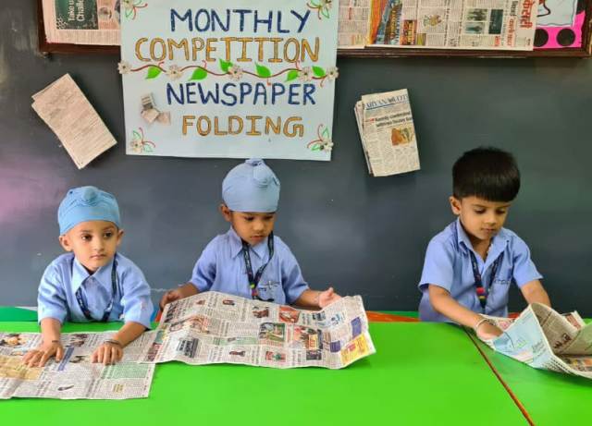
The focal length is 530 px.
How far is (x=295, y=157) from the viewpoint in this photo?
2412mm

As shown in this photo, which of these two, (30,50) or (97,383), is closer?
(97,383)

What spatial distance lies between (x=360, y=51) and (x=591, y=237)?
1.40 m

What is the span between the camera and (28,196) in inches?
97.0

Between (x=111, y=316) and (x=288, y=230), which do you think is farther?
(x=288, y=230)

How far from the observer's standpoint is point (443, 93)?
2.36m

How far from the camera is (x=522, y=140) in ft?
7.88

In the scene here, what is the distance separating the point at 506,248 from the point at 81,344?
1345 millimetres

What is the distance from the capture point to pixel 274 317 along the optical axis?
1468mm

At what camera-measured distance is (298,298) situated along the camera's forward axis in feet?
6.26

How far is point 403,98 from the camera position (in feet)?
7.69

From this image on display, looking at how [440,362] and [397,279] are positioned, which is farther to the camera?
[397,279]

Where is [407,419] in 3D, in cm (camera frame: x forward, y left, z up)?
(105, -22, -41)

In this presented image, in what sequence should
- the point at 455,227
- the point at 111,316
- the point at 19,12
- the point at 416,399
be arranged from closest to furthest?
the point at 416,399 → the point at 111,316 → the point at 455,227 → the point at 19,12

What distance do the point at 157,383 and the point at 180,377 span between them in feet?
0.17

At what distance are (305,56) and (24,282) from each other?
1.70 m

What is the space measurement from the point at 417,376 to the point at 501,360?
0.80 ft

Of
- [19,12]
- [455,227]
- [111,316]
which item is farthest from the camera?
[19,12]

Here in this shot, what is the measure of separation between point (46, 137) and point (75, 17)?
0.55 metres

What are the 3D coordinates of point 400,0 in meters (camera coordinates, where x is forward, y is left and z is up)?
(2.22, -0.44, 0.89)

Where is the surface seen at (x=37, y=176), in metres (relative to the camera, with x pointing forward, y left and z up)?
(2.44, 1.19, 0.17)

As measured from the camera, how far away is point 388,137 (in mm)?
2367

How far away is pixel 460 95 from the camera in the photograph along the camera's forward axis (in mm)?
2365
